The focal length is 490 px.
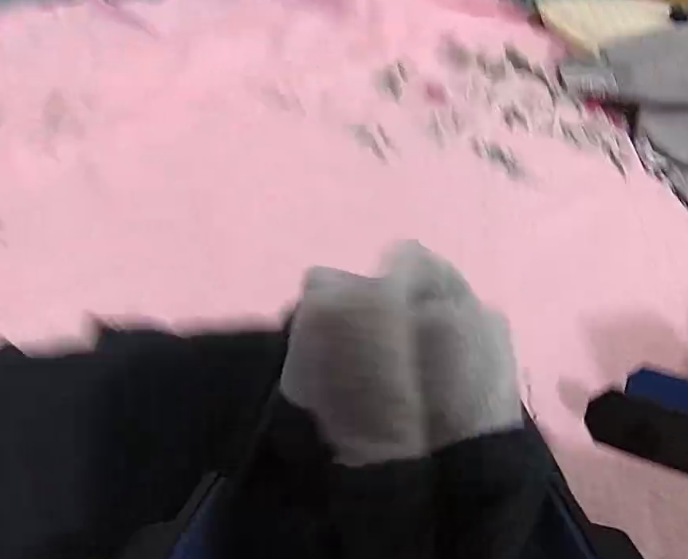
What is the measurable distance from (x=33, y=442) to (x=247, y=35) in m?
0.361

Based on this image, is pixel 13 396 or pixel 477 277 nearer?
pixel 13 396

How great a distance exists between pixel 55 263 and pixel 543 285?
291 mm

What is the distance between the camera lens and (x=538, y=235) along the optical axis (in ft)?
1.061

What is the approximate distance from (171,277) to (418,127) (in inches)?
9.01

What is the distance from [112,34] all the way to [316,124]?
229 mm

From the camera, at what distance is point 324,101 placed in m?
0.372

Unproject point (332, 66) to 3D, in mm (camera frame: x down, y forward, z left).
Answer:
(-185, 397, 13)

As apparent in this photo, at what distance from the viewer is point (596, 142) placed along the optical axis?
17.47 inches

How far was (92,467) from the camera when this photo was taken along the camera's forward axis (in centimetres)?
16.1

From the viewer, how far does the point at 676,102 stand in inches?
18.36

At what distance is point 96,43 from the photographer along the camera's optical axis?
1.213 feet

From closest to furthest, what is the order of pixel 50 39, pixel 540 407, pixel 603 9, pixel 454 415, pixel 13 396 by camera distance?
pixel 454 415
pixel 13 396
pixel 540 407
pixel 50 39
pixel 603 9

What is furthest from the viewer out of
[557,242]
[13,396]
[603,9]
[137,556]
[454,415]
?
[603,9]

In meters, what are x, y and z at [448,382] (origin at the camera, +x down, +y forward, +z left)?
(0.021, 0.100, -0.022)

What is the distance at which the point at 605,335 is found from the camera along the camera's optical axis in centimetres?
27.3

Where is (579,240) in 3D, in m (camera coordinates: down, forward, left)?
(-0.033, 0.332, -0.172)

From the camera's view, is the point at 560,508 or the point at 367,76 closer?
the point at 560,508

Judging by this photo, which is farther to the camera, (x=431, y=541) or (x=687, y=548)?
(x=687, y=548)

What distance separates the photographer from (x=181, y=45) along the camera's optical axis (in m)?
0.375

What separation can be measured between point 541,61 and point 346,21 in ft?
0.844

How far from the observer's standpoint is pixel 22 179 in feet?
0.886

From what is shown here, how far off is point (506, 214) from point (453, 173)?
5.0 cm
